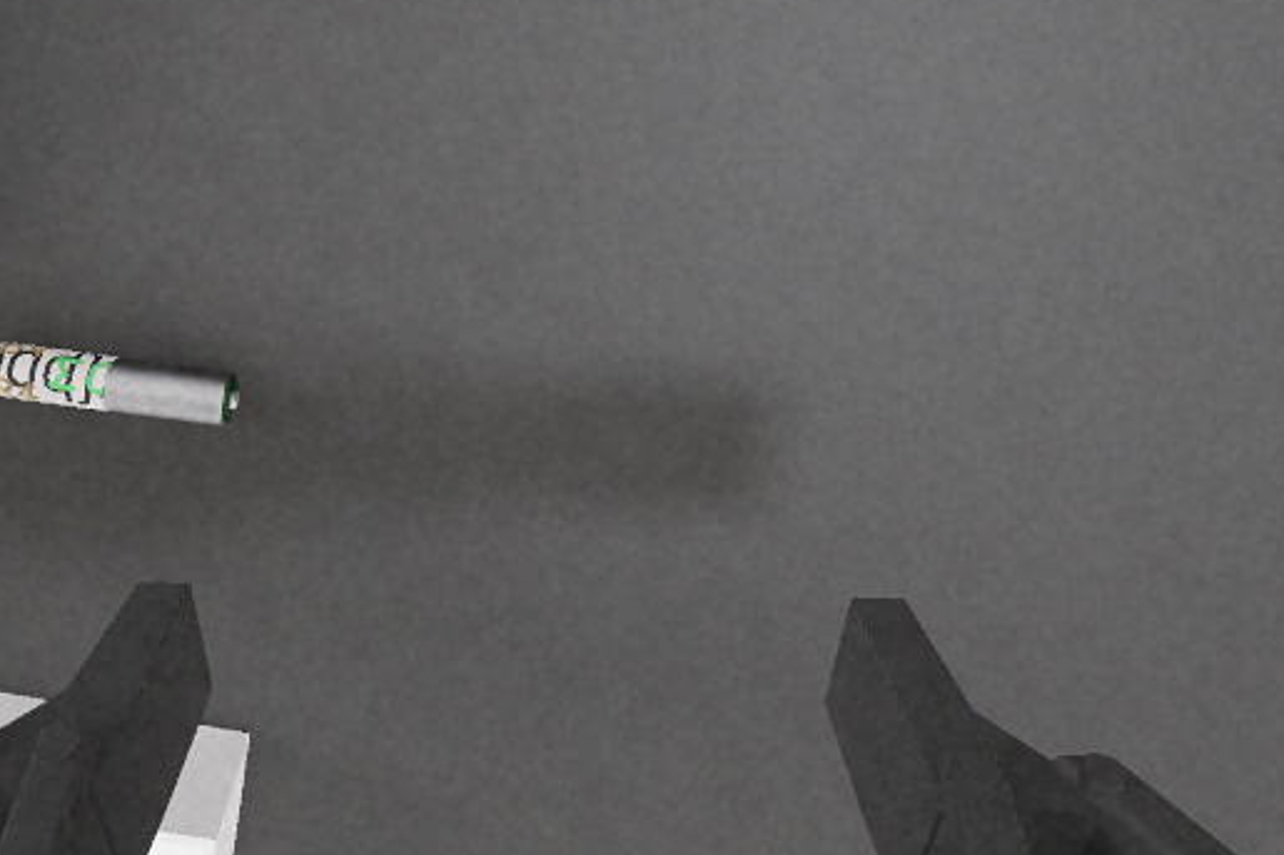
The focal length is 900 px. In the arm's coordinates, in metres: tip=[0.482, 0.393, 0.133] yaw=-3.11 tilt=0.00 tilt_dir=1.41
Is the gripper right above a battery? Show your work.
Battery: pixel (113, 385)
Where the gripper would land: (522, 451)
Error right in the picture ≈ -0.076 m
Error up in the picture ≈ 0.020 m
Picture right, in the arm's axes = (cos(yaw), sin(yaw)) = (cos(-3.11), sin(-3.11)) = (-1.000, -0.032)
Picture up, in the arm's axes = (-sin(yaw), cos(yaw)) = (0.032, -1.000)
Move = error right * picture right + error up * picture up = -0.076 * (-1.000, -0.032) + 0.020 * (0.032, -1.000) = (0.077, -0.018) m
New position = tip + move = (0.482, 0.393) + (0.077, -0.018) = (0.559, 0.375) m
Length of the move = sqrt(0.077^2 + (-0.018)^2) = 0.079 m
Lined up (within 0.02 m)? 0.079 >= 0.02, so no
